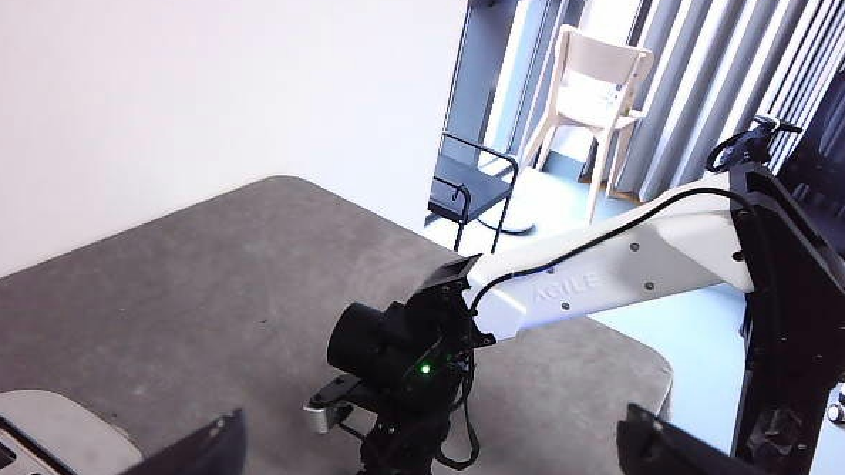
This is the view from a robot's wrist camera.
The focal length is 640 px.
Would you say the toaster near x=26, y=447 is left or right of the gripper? left
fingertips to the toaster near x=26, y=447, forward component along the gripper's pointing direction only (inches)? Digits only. 9.9
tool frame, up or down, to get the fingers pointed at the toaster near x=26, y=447 down
